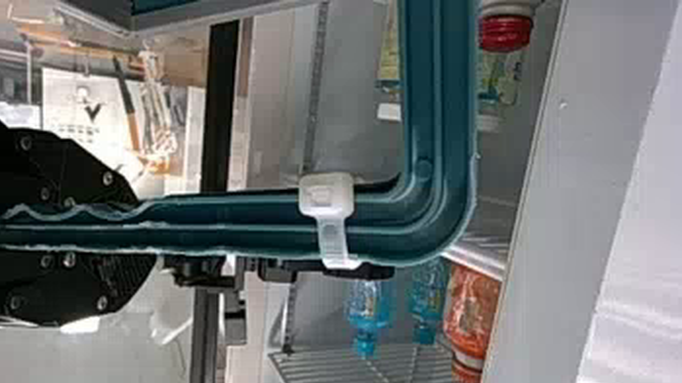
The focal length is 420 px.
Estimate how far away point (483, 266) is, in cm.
25.3
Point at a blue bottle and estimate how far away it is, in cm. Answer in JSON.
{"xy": [372, 292], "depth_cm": 53.2}
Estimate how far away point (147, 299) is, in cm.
69.0
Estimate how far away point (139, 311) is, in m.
0.691
